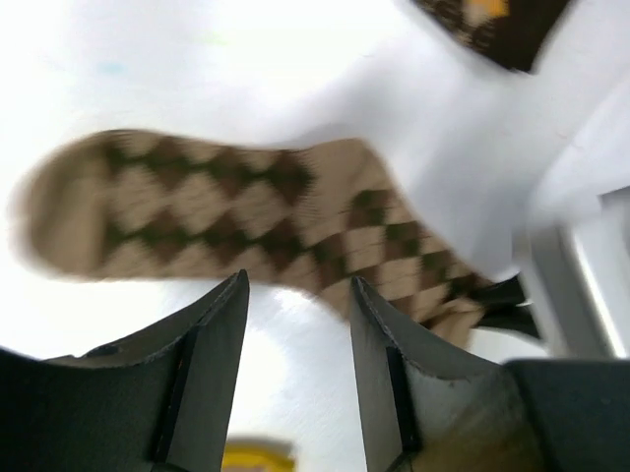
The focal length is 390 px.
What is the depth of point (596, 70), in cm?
25.7
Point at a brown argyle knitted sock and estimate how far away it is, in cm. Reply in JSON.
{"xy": [128, 204], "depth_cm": 19.9}
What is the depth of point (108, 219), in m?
0.20
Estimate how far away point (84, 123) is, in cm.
19.9
